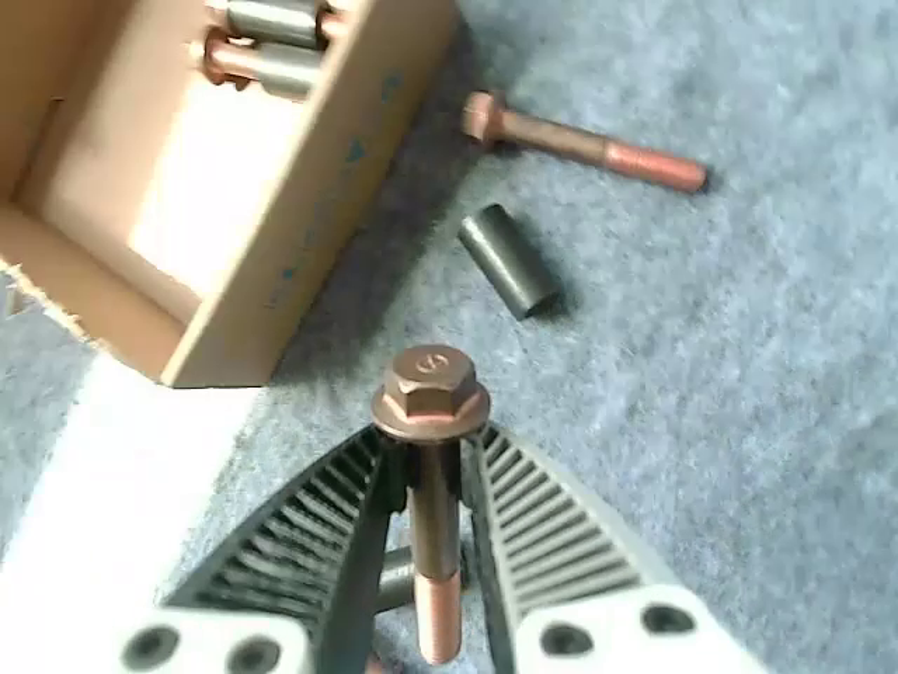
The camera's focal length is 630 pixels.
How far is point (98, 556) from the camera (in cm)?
25.2
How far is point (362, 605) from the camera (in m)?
0.10
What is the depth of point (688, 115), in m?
0.20
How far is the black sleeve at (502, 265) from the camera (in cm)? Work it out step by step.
Real span ~ 1.8 cm
Endpoints: (486, 277), (531, 244)
Span in pixels = sqrt((531 - 486)**2 + (277 - 244)**2) = 56 px
Depth = focal length * real span / span in pixels = 630 * 1.8 / 56 = 20.2 cm
